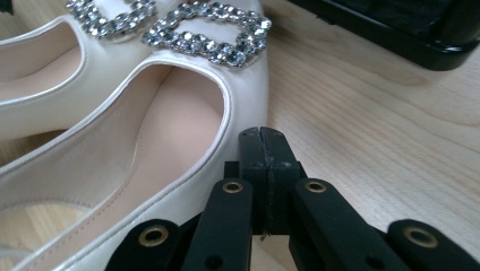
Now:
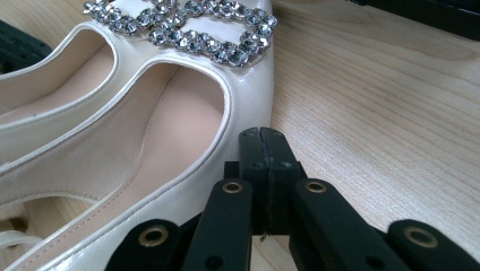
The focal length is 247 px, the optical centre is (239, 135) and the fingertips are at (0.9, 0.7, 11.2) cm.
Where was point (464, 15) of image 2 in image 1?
[416, 44]
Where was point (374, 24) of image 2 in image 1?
[339, 43]
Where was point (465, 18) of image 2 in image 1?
[419, 47]
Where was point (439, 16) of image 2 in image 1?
[397, 43]
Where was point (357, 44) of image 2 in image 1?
[321, 61]
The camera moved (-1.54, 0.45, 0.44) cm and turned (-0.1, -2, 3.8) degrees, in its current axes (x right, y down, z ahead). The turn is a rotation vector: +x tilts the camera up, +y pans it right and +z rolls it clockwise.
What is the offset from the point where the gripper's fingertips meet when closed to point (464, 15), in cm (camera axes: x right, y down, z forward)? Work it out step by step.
Match in image 1: (416, 44)
Lens distortion: small
Without the rotation = (416, 44) rotated by (0.1, 2, -3.8) degrees = (423, 29)
Shift in x = 423 - 464 = -41 px
Pixels from centre = 423 - 239 = 184 px
Depth = (focal length · move right - pixels from centre · move ahead) / shift = (247 · (-1.54) - 184 · 0.44) / (-41) = (-380.38 - 80.96) / (-41) = -461.34 / (-41) = 11.3 cm
Right of the camera = (x - centre x) · depth / focal length = (464 - 239) · 11.3 / 247 = 10.3 cm
Down from the camera = (y - centre y) · depth / focal length = (15 - 135) · 11.3 / 247 = -5.5 cm
From the fingertips = (right, down, depth) - fingertips = (10.3, -5.5, 11.3) - (0.9, 0.7, 11.2) = (9.4, -6.2, 0.1) cm
Between the fingers? no
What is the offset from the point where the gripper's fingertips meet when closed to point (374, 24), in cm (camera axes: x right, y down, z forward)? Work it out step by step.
Match in image 1: (339, 43)
Lens distortion: small
Without the rotation = (339, 43) rotated by (0.1, 2, -3.8) degrees = (343, 34)
Shift in x = 343 - 374 = -31 px
Pixels from centre = 343 - 239 = 104 px
Depth = (focal length · move right - pixels from centre · move ahead) / shift = (247 · (-1.54) - 104 · 0.44) / (-31) = (-380.38 - 45.76) / (-31) = -426.14 / (-31) = 13.7 cm
Right of the camera = (x - centre x) · depth / focal length = (374 - 239) · 13.7 / 247 = 7.5 cm
Down from the camera = (y - centre y) · depth / focal length = (24 - 135) · 13.7 / 247 = -6.2 cm
From the fingertips = (right, down, depth) - fingertips = (7.5, -6.2, 13.7) - (0.9, 0.7, 11.2) = (6.6, -6.9, 2.5) cm
Between the fingers? no
